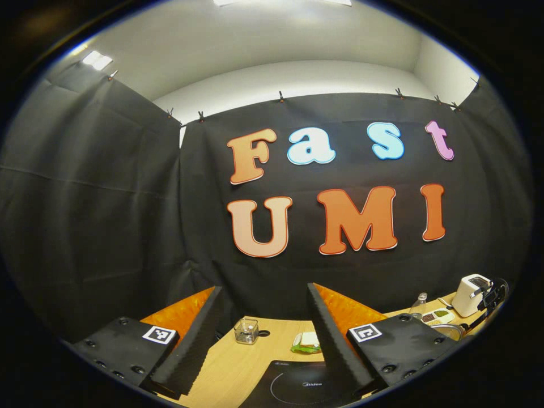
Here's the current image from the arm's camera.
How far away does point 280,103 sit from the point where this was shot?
0.848 m
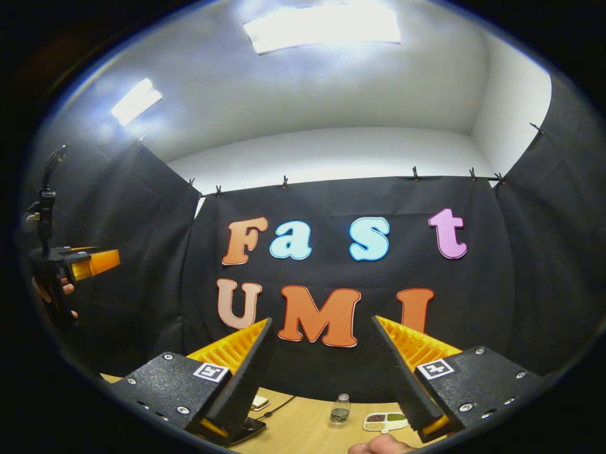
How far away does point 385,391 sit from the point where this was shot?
0.435 m
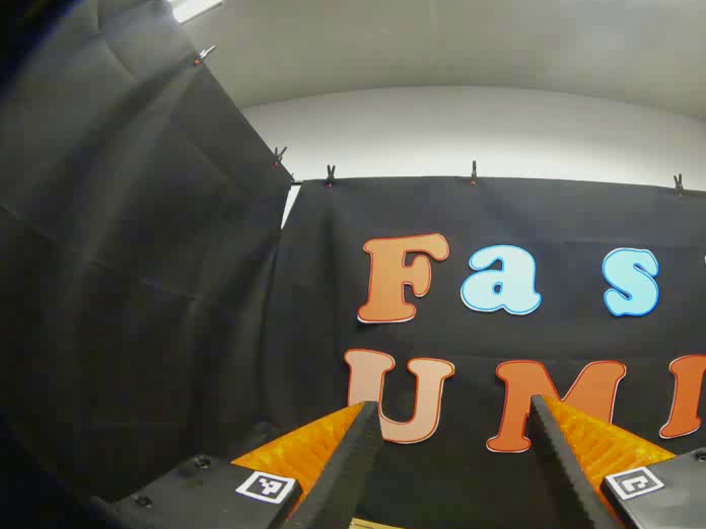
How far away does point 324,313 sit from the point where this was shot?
0.997 m
